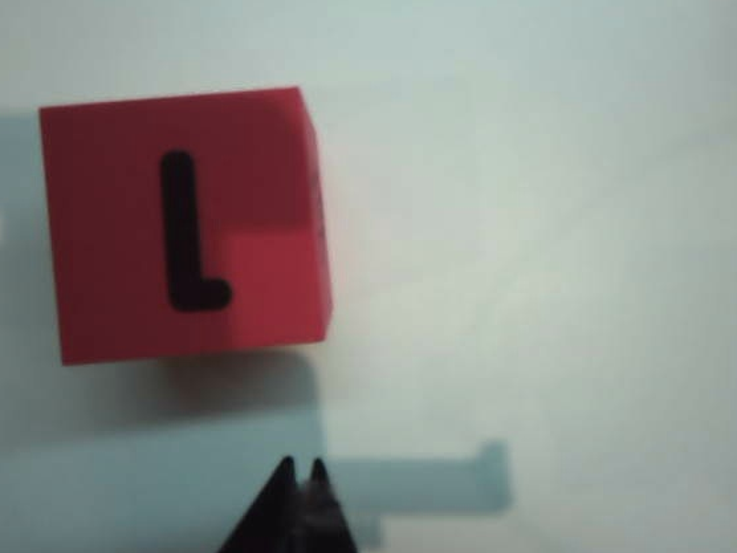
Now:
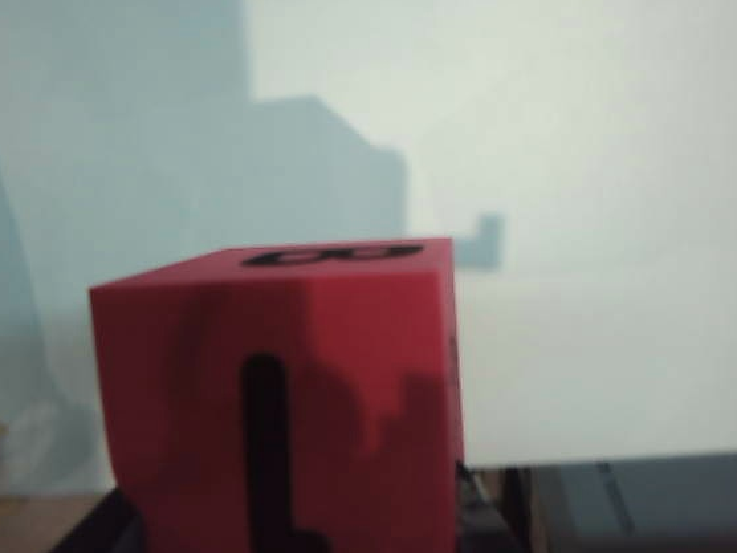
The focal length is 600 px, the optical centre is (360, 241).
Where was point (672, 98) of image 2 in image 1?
[611, 341]
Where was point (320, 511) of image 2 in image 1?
moved
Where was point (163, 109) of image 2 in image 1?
hidden
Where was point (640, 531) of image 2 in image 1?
out of view
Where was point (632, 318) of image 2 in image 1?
out of view
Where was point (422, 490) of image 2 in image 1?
moved
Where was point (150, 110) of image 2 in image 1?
hidden
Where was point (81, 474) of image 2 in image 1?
out of view
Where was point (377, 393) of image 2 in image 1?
moved
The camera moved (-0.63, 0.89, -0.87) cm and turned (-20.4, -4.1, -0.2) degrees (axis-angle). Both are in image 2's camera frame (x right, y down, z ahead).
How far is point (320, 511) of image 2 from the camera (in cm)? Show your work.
Same point in image 1: it moved, so can't triangulate
Depth by eye ~ 7.7 cm
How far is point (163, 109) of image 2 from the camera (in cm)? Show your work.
Same point in image 1: hidden, so can't triangulate
Depth by eye ~ 17.8 cm
